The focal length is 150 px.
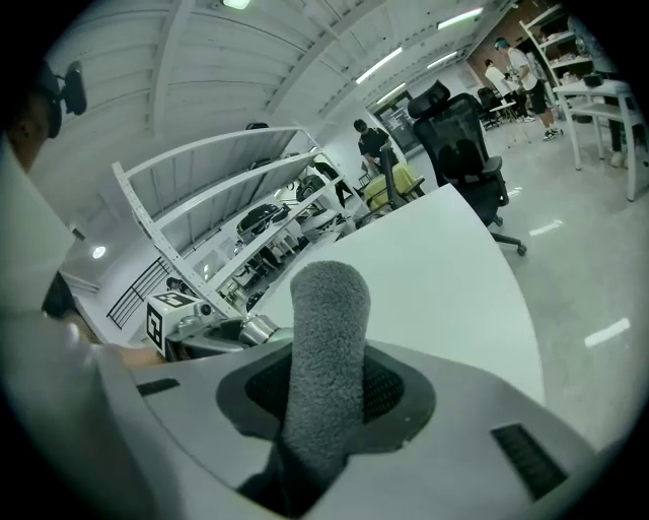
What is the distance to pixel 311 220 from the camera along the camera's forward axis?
5.055 ft

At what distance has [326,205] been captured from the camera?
7.557 feet

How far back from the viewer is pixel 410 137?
16.007ft

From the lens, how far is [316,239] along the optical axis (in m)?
1.593

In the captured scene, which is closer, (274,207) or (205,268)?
(274,207)

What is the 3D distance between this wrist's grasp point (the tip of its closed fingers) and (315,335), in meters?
0.045

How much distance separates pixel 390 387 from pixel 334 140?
20.395ft

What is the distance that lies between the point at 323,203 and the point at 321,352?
2424 mm

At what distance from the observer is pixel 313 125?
361.2cm

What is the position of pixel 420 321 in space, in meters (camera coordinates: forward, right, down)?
(0.168, 0.117, 0.076)

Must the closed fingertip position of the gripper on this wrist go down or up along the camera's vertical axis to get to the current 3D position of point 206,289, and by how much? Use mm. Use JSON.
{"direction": "down", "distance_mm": 87}

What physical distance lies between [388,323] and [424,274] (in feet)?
0.313

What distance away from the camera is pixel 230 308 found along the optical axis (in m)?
0.674

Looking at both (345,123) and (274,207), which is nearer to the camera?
(274,207)

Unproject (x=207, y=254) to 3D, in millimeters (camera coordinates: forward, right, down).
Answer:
(5497, -5037, -272)

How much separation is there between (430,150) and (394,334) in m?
1.345

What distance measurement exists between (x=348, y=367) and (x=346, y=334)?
0.016m

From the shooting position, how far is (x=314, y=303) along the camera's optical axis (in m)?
0.075

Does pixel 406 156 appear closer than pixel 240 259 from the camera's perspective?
No

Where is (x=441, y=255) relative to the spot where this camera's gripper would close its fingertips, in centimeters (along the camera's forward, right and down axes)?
(11.0, 19.4, -6.2)

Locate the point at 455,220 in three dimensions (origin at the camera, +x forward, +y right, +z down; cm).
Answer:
(24.1, 24.9, -7.7)

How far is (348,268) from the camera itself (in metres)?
0.086

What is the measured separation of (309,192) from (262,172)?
80.3 centimetres

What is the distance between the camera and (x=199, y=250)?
531.2 centimetres

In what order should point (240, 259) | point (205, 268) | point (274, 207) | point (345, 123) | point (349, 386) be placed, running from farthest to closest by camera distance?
point (205, 268), point (345, 123), point (274, 207), point (240, 259), point (349, 386)

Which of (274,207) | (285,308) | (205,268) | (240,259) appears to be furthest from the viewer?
(205,268)

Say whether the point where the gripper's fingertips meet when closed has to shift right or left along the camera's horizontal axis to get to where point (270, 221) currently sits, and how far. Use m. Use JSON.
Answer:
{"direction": "left", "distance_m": 0.374}
